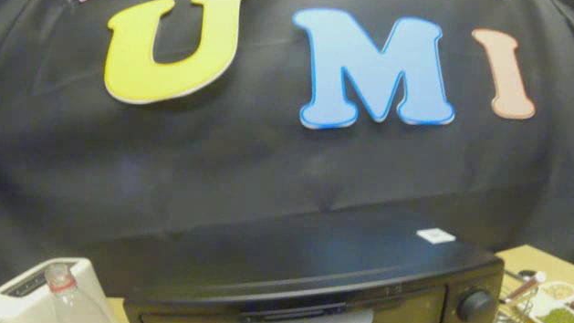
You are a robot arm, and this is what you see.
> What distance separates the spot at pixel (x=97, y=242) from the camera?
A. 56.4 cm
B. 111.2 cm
A
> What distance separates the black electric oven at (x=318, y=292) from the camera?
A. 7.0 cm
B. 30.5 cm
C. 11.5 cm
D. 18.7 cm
D
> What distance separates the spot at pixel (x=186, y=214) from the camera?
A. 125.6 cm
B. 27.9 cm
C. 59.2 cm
C
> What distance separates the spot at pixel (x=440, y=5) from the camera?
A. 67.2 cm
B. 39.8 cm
A
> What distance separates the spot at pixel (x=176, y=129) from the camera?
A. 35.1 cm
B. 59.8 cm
B
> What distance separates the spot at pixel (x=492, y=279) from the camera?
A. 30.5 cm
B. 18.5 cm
B
